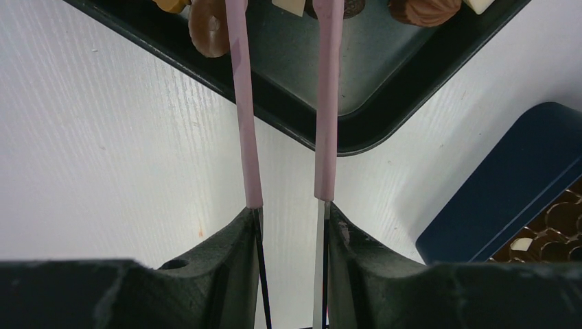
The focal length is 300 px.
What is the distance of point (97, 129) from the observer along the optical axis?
18.0cm

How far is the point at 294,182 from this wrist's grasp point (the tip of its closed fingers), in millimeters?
84

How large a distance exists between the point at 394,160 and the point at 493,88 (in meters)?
0.085

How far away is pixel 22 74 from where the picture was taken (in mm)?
156

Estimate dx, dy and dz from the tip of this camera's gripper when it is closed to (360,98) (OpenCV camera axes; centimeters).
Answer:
(4.5, -6.3, 4.8)

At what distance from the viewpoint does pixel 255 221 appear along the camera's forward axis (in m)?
0.112

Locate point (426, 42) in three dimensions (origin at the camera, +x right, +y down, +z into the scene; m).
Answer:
(0.080, -0.075, 0.180)

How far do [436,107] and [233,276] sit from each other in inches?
7.74

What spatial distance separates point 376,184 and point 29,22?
0.239 m

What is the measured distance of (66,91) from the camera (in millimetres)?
164

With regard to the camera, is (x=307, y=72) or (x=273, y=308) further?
(x=273, y=308)

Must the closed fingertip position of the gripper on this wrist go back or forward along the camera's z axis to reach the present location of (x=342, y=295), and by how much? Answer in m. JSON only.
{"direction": "back", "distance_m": 0.071}

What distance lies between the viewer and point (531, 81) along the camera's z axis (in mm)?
213

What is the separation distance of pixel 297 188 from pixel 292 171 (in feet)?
0.061

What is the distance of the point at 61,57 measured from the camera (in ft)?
0.505

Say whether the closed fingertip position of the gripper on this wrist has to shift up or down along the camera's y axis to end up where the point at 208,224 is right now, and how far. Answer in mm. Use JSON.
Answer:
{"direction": "down", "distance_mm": 30}

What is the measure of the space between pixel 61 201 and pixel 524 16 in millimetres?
330

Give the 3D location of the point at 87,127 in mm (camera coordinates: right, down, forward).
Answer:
(-126, -23, 178)

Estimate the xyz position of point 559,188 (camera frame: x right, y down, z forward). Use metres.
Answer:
(0.179, 0.016, 0.199)

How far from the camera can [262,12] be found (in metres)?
0.157

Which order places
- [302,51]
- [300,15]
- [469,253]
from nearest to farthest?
[300,15]
[302,51]
[469,253]

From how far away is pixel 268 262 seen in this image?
289 mm

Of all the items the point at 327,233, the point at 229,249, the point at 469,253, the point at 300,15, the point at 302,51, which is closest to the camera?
the point at 229,249

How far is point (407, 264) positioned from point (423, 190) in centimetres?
21.3

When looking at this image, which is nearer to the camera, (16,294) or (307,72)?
(16,294)

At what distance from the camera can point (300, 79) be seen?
183 mm

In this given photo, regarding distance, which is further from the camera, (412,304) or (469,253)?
(469,253)
